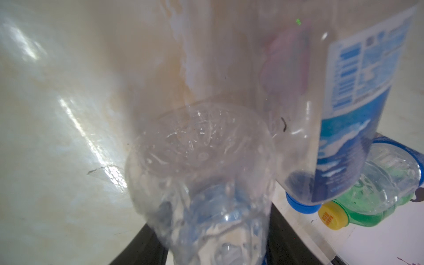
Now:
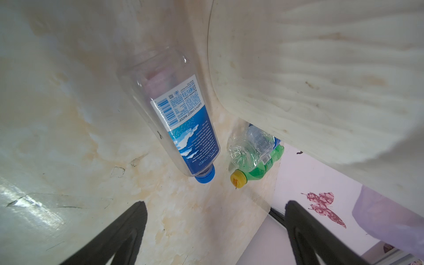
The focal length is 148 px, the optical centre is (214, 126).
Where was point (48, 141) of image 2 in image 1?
[140, 101]
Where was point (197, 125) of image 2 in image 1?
[368, 120]
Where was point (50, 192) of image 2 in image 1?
[129, 169]
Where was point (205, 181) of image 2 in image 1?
[307, 211]
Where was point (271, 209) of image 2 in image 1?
[336, 257]
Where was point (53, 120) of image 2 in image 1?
[151, 72]
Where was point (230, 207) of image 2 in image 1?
hidden
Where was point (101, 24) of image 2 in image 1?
out of view
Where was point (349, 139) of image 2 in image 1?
out of view
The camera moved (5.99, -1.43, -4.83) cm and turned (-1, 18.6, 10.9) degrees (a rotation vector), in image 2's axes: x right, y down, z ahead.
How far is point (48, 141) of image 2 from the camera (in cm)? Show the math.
In image 1: (140, 101)
Lens distortion: small
Without the rotation = (140, 101) rotated by (1, -18.6, -10.9) degrees = (60, 115)
Shift in y = 115 - 141 = -26 px
Pixels from centre = 115 - 126 = -11 px
Depth = (focal length * move down - pixels from centre * move ahead) / shift = (148 * (-1.43) - (-11) * (-4.83)) / (-26) = (-211.64 - 53.13) / (-26) = -264.77 / (-26) = 10.2 cm
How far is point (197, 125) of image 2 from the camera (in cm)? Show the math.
In image 1: (368, 120)
Lens distortion: small
Without the rotation = (368, 120) rotated by (1, -18.6, -10.9) degrees = (289, 100)
Shift in x = 289 - 197 = 92 px
Pixels from centre = 289 - 214 = 75 px
Depth = (focal length * move right - pixels from centre * move ahead) / shift = (148 * 5.99 - 75 * (-4.83)) / 92 = (886.52 - (-362.25)) / 92 = 1248.77 / 92 = 13.6 cm
